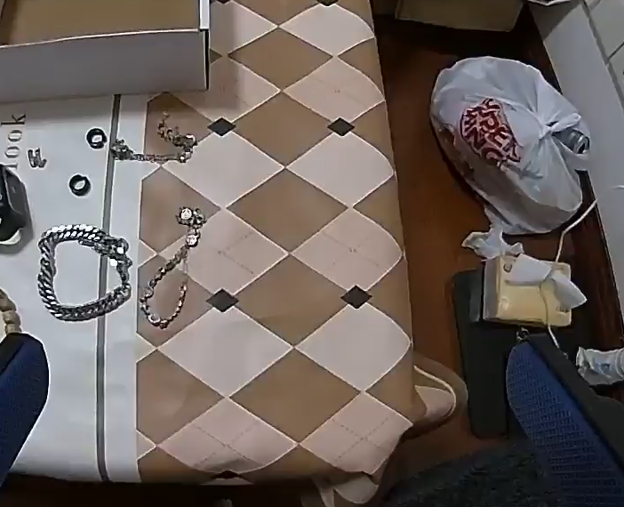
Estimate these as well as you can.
Determine the additional camera distance of the spot at pixel (x=510, y=128) over the spot at pixel (x=226, y=426). I need it in centimetres.
Answer: 39.4 cm
How much distance separates the camera from the spot at pixel (x=69, y=101), in centimetres?
Answer: 35.9 cm
Of the spot at pixel (x=502, y=140) and the spot at pixel (x=390, y=272), which is a longer way from the camera?
Answer: The spot at pixel (x=502, y=140)
From the camera, how far is the spot at pixel (x=554, y=150), in centimetres?
Answer: 74.7 cm
